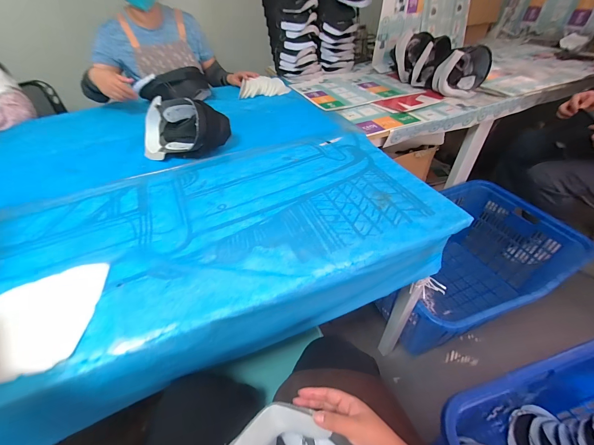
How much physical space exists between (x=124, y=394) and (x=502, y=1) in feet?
7.851

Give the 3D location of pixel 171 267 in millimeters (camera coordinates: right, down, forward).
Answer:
(-230, 83, 488)

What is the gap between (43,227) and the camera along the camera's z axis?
60.3 centimetres

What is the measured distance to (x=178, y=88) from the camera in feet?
3.502

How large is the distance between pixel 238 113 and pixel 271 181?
1.650 ft

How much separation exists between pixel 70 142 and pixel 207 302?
0.927 metres

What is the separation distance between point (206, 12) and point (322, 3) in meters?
1.089

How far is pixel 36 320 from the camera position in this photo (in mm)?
416

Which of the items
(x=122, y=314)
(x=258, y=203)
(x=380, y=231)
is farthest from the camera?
(x=258, y=203)

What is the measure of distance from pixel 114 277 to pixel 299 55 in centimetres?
122.2

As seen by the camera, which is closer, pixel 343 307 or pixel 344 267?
pixel 344 267

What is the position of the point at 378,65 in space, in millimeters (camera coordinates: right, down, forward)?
(401, -779, 1312)

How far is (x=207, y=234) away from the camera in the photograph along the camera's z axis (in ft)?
1.786

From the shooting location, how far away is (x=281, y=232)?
54.0cm

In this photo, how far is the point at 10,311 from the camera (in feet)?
1.394

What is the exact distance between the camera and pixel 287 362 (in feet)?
2.122

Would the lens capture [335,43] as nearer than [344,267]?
No

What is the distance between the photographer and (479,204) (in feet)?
4.353

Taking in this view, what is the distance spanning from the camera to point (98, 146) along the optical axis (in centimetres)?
91.1

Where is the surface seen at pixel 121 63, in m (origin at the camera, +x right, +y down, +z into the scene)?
(-0.778, -0.707, 1.177)

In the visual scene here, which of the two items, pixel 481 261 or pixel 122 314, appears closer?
pixel 122 314

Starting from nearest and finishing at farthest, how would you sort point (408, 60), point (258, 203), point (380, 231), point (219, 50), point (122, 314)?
1. point (122, 314)
2. point (380, 231)
3. point (258, 203)
4. point (408, 60)
5. point (219, 50)

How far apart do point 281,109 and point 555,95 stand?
3.660 feet
